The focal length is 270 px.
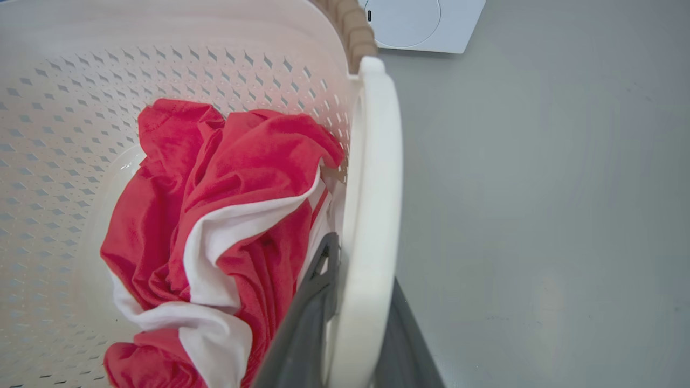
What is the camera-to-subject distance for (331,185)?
0.575ft

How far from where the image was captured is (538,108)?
0.796 ft

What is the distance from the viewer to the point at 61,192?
0.19 m

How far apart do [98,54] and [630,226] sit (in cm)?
40.4

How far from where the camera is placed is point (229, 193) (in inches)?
5.40

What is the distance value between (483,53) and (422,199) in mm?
162

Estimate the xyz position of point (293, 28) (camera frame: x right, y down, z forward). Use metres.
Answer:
(-0.027, -0.095, 0.133)

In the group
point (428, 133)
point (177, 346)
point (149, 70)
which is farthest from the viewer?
point (428, 133)

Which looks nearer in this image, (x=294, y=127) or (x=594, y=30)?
(x=294, y=127)

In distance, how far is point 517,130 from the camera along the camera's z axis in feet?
0.79

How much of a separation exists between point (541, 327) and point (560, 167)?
0.444ft

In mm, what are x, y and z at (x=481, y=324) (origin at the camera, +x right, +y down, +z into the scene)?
(104, 84, 204)

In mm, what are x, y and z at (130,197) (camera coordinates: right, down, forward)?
(-145, -12, 175)

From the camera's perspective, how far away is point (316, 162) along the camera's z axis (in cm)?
14.1

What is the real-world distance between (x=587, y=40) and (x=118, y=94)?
1.384 ft

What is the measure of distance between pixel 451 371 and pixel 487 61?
0.924ft

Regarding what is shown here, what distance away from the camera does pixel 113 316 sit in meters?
0.20

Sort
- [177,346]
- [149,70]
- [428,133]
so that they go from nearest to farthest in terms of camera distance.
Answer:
[177,346] → [149,70] → [428,133]

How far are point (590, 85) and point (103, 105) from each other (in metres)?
0.41

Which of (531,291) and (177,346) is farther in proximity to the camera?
(531,291)

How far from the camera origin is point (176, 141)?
190 millimetres

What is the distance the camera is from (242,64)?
0.530 ft
